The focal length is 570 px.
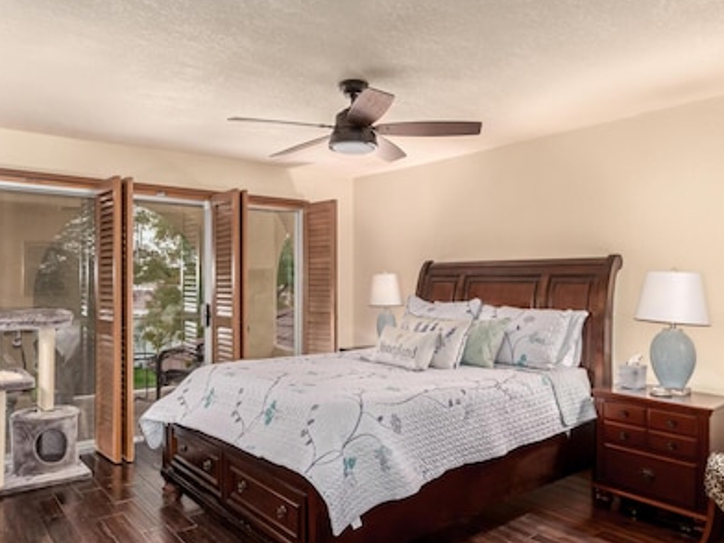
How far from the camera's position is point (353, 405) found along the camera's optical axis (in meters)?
2.75

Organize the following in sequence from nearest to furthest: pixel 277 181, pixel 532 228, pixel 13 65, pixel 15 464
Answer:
1. pixel 13 65
2. pixel 15 464
3. pixel 532 228
4. pixel 277 181

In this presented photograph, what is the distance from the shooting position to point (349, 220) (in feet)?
21.4

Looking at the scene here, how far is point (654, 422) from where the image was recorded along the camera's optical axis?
341cm

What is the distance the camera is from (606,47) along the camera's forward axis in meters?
2.87

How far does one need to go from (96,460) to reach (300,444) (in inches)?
105

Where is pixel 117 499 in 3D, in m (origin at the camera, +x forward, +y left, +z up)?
(3.68, 1.59, -1.47)

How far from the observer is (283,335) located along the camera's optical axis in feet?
20.3

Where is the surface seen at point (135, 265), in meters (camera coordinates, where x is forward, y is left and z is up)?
(5.13, 2.05, 0.06)

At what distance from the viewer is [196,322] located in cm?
548

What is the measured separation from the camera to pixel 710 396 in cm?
355

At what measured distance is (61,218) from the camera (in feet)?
15.6

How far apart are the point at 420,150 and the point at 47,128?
3014 millimetres

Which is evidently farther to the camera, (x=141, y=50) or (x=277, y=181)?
(x=277, y=181)

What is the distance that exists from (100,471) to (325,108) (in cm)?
312

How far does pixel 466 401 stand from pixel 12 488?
3055 mm

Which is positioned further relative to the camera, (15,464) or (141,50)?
(15,464)

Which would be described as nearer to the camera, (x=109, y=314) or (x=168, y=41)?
(x=168, y=41)

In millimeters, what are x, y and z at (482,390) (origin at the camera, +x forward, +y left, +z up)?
(3319, -690, -682)

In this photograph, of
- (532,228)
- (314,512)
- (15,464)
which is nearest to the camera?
(314,512)

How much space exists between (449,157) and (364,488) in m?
3.59

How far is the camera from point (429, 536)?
3.22 m

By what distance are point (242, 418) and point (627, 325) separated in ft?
9.19
